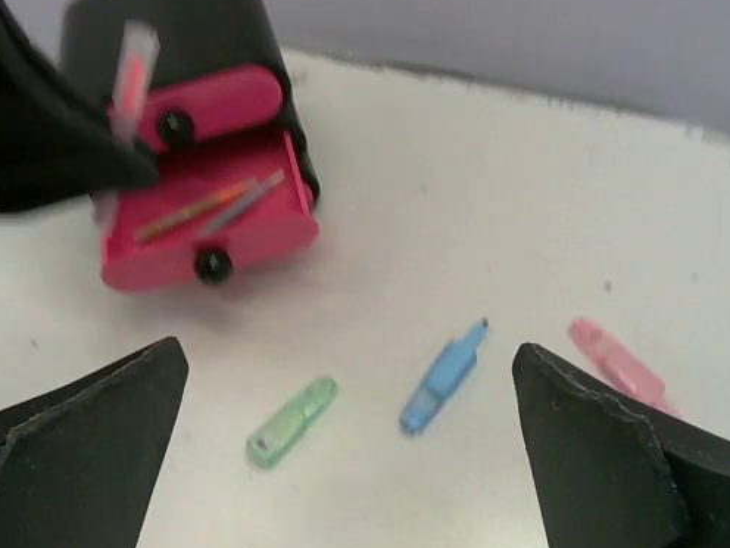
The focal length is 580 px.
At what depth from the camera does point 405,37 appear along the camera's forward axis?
740 mm

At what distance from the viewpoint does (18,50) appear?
241 mm

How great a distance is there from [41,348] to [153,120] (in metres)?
0.25

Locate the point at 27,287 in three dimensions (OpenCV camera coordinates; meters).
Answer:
(-0.348, 0.015, 0.593)

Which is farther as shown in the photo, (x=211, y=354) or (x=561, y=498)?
(x=211, y=354)

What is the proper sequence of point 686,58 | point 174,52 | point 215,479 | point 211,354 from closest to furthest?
point 215,479 → point 174,52 → point 211,354 → point 686,58

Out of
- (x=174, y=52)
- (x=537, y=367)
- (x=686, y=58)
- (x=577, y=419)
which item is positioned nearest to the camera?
(x=577, y=419)

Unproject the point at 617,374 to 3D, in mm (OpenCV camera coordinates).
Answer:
(194, 77, 436)

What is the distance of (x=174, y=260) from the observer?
464mm

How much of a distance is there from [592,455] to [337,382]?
38.6 centimetres

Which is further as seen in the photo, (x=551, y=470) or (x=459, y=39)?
(x=459, y=39)

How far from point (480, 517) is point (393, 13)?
59.4 centimetres

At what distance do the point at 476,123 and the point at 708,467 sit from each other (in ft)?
2.02

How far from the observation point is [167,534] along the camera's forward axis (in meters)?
0.42

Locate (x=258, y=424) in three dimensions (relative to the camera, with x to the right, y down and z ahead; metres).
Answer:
(-0.086, 0.122, 0.462)

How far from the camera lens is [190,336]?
525 mm

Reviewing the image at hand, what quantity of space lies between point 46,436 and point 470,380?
0.40 m

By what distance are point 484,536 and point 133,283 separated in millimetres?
334

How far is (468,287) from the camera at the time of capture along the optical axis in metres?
0.51

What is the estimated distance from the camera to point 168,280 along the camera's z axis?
0.48 meters

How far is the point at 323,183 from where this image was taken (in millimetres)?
625

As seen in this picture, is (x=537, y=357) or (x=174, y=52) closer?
(x=537, y=357)

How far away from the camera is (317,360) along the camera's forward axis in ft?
1.61
